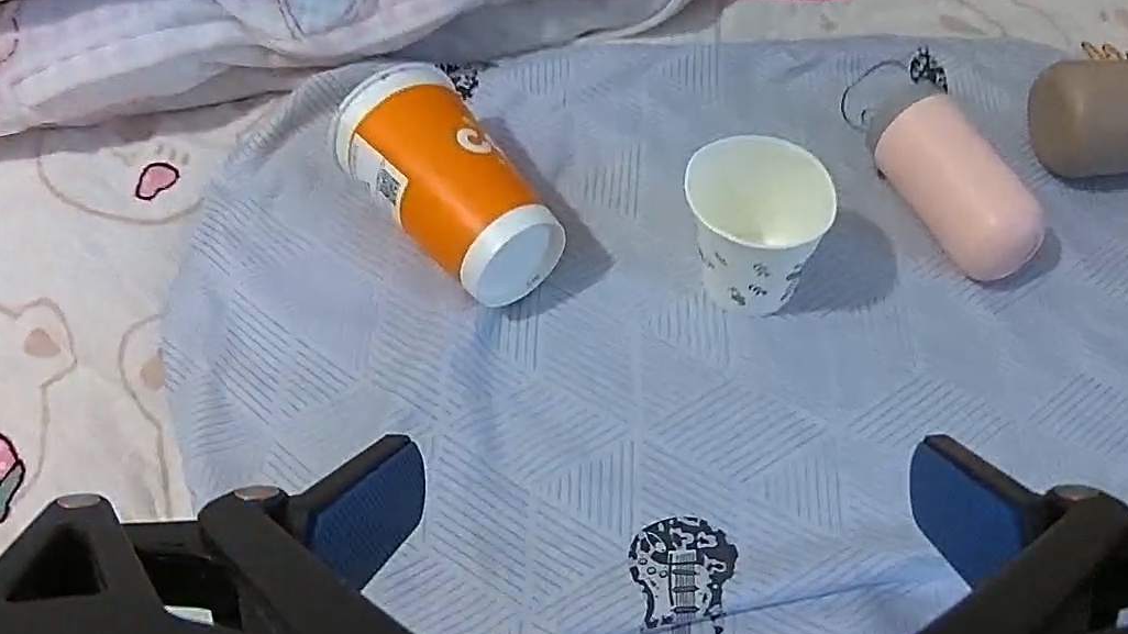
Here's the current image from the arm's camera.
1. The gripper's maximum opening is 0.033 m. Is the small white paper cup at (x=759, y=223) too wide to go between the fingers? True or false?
true
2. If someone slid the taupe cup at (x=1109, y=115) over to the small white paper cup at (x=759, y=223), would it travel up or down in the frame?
down
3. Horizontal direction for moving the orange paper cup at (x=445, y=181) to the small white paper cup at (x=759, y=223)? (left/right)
right
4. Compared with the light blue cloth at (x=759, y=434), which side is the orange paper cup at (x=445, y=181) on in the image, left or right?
left
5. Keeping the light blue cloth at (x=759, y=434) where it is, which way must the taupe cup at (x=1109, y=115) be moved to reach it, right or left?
left
